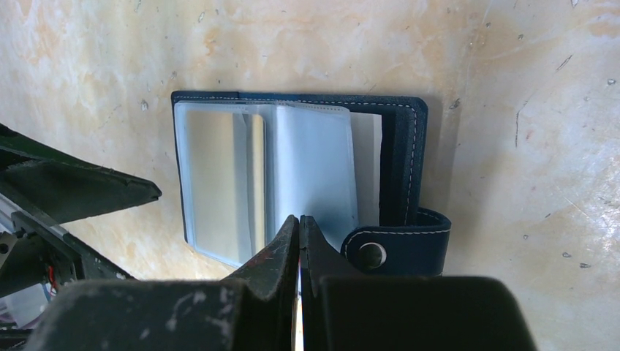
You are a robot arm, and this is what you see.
Prompt: Camera distance of the spot at pixel (431, 160)?
(A) 41 millimeters
(B) 71 millimeters
(C) 124 millimeters
Response: (C) 124 millimeters

Prompt: Depth of the spot at pixel (74, 219) minus depth of the spot at pixel (425, 151)?
(A) 72 millimeters
(B) 106 millimeters
(C) 49 millimeters
Response: (A) 72 millimeters

Prompt: Give the range difference of the spot at pixel (228, 186) relative to the spot at pixel (72, 321).
(A) 144 millimeters
(B) 254 millimeters
(C) 81 millimeters
Response: (A) 144 millimeters

Prompt: Determine whether the spot at pixel (439, 52) is positioned farther from the camera than the spot at pixel (578, 31).
(A) No
(B) Yes
Response: (B) Yes

